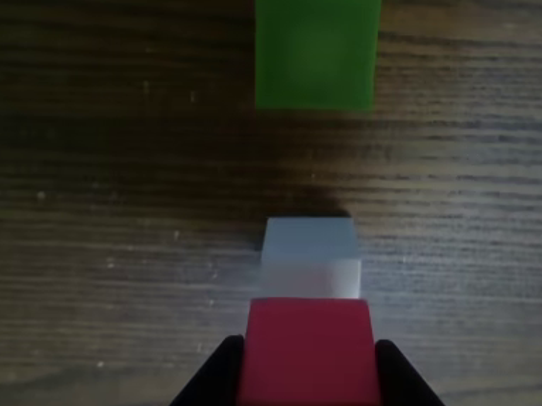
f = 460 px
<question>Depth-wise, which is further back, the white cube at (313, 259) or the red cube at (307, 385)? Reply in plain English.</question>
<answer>Measured from the camera, the farther of the white cube at (313, 259) and the red cube at (307, 385) is the white cube.</answer>
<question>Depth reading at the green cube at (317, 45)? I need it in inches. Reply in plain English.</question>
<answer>From the look of it, the green cube at (317, 45) is 3.8 inches from the camera.</answer>
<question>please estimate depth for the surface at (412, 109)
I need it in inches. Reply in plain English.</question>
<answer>Looking through the camera, the surface at (412, 109) is about 4.9 inches away.</answer>
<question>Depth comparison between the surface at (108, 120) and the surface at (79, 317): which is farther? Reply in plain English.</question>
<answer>Of the surface at (108, 120) and the surface at (79, 317), the more remote from the camera is the surface at (79, 317).</answer>
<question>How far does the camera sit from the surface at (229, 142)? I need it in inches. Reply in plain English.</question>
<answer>From the look of it, the surface at (229, 142) is 5.2 inches from the camera.</answer>
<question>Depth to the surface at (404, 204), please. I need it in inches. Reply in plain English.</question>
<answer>The surface at (404, 204) lies at roughly 5.3 inches from the camera.</answer>
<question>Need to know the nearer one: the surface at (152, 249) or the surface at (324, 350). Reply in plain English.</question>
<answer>Of the surface at (152, 249) and the surface at (324, 350), the one in front from the camera's view is the surface at (324, 350).</answer>
